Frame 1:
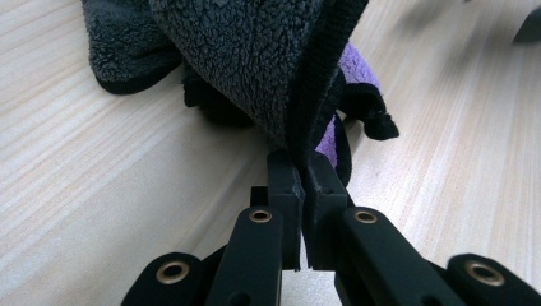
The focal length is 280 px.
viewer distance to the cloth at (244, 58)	7 cm
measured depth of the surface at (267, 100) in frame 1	8 cm
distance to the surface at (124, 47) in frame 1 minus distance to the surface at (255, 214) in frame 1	6 cm
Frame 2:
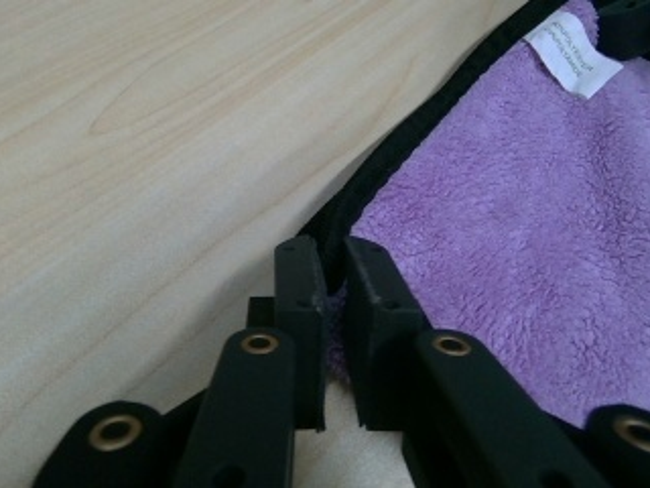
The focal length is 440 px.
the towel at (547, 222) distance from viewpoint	12 cm
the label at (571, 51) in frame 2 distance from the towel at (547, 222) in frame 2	9 cm
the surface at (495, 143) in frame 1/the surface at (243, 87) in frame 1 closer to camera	the surface at (243, 87) in frame 1
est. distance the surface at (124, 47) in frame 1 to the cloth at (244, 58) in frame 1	9 cm
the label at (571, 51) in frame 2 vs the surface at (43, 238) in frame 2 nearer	the surface at (43, 238) in frame 2
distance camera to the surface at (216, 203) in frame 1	12 cm
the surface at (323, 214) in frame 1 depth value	7 cm
